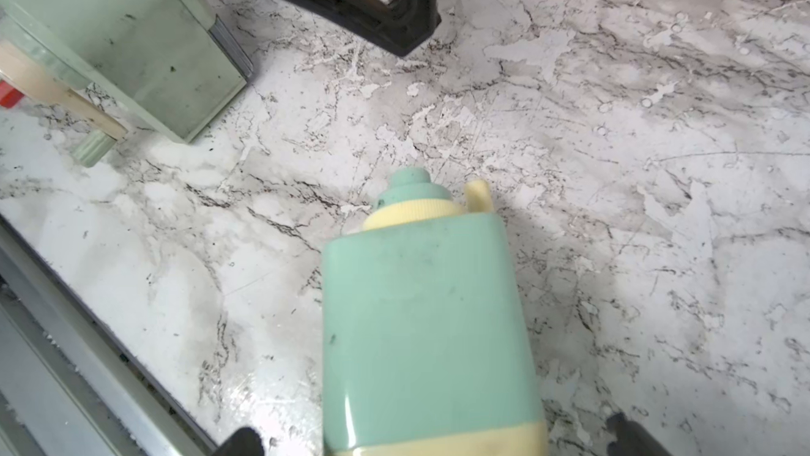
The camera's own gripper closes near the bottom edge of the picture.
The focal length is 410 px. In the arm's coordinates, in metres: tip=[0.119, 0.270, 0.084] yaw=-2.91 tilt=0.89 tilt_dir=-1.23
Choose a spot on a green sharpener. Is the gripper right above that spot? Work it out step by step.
Green sharpener: at (427, 346)
Where the gripper would land: (437, 453)
Gap right in the picture ≈ -0.003 m
Gap up in the picture ≈ 0.022 m
Picture right, in the arm's axes = (cos(yaw), sin(yaw)) = (cos(-2.91), sin(-2.91)) = (-0.973, -0.230)
Picture up, in the arm's axes = (-sin(yaw), cos(yaw)) = (0.230, -0.973)
Move = gap right × picture right + gap up × picture up = -0.003 × (-0.973, -0.230) + 0.022 × (0.230, -0.973) = (0.008, -0.021) m
Target = tip + move = (0.119, 0.270) + (0.008, -0.021) = (0.127, 0.249) m
Length of the move = √(0.008² + (-0.021)²) = 0.022 m
Lined up (within 0.02 m)? 0.022 ≥ 0.02, so no
